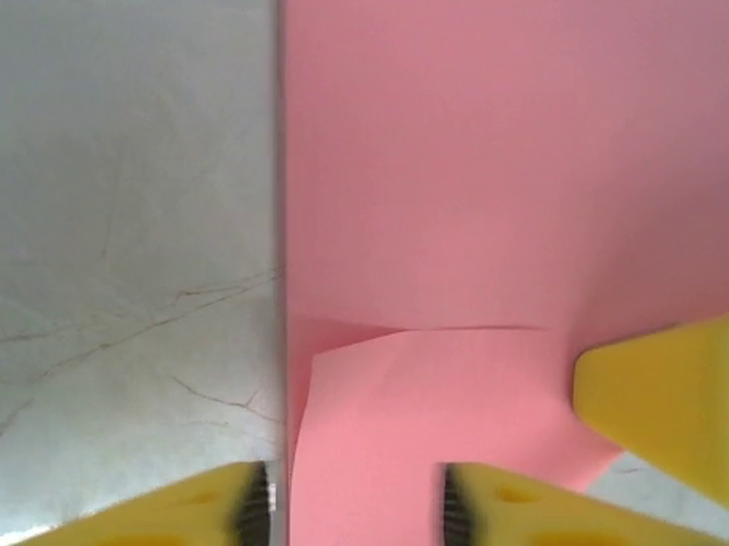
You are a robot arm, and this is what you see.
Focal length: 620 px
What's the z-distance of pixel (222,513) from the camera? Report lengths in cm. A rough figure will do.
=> 7
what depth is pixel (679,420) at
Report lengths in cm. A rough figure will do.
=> 12
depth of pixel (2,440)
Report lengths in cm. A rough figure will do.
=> 11
